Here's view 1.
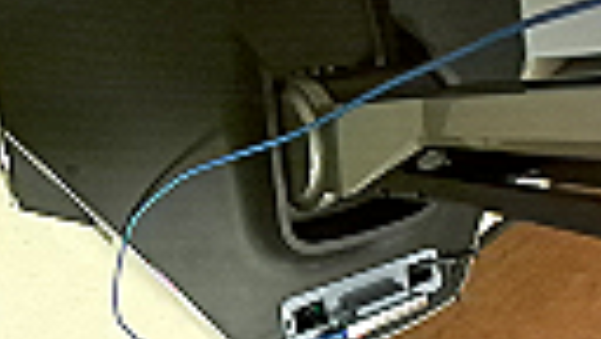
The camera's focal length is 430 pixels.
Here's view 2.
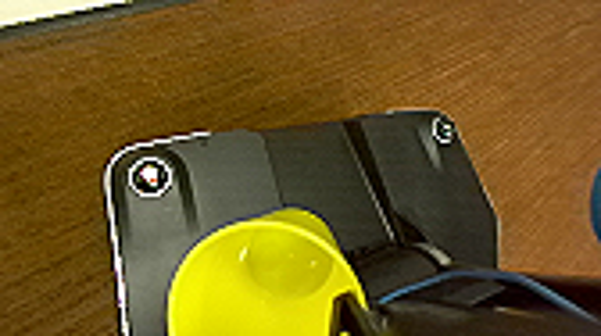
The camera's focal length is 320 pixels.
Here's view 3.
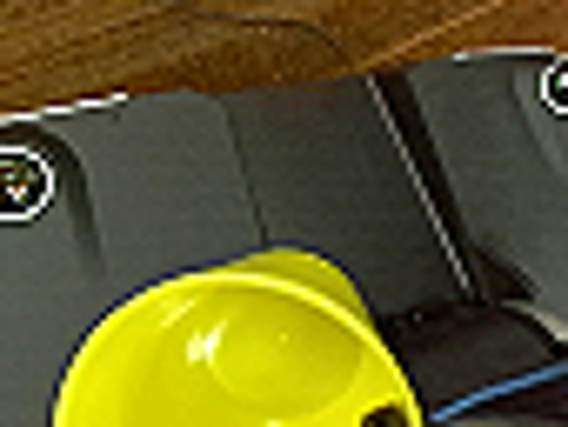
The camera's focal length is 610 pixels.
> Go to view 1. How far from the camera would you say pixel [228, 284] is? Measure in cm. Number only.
41.4
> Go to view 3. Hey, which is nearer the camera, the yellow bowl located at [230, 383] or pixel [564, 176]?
yellow bowl located at [230, 383]
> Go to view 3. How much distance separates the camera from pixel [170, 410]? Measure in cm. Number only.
18.1
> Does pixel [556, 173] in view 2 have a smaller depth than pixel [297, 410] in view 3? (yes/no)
No
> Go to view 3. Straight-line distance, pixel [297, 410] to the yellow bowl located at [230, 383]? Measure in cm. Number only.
2.2
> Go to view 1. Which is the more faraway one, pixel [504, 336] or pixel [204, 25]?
pixel [504, 336]
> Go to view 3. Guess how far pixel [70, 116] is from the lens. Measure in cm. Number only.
47.2
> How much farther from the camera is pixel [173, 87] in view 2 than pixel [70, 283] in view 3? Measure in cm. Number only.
37.6
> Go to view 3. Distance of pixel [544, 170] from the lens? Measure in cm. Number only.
60.6
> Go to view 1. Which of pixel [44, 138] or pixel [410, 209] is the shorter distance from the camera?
pixel [44, 138]
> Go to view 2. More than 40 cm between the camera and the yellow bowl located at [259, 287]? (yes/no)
No
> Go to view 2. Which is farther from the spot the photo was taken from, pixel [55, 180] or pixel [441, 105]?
pixel [441, 105]
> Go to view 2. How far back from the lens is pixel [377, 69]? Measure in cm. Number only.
91.5
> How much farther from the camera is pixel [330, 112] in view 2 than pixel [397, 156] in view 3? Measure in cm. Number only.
11.6
